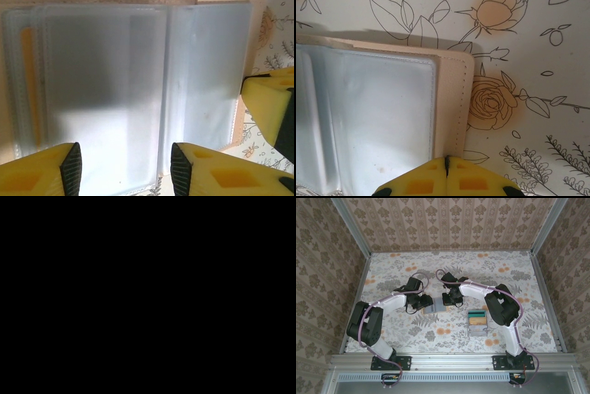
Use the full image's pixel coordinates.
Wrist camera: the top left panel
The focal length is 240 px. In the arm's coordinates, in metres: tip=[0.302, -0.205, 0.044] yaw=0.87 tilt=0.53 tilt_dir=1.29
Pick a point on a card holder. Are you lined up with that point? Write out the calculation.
Card holder: at (108, 71)
Where the gripper would land: (106, 131)
Offset right in the image: about 0.001 m
Offset up in the image: about 0.028 m
Image right, in the arm's axes = (cos(yaw), sin(yaw)) = (cos(0.87), sin(0.87)) = (0.645, 0.764)
Image up, in the arm's axes = (-sin(yaw), cos(yaw)) = (-0.764, 0.645)
Move = offset right * image right + offset up * image up = 0.001 * (0.645, 0.764) + 0.028 * (-0.764, 0.645) = (-0.021, 0.019) m
Target = tip + move = (0.302, -0.205) + (-0.021, 0.019) = (0.281, -0.186) m
Length of the move = sqrt((-0.021)^2 + 0.019^2) = 0.028 m
Lined up (within 0.02 m)? 0.028 >= 0.02, so no
